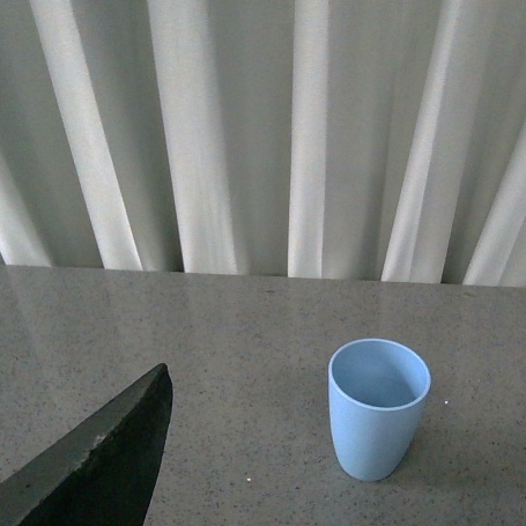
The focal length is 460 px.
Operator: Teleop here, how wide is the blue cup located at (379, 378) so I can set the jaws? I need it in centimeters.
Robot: 7.0 cm.
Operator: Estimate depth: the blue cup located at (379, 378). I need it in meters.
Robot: 0.405 m.
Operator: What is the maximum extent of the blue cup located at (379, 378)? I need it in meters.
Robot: 0.116 m.
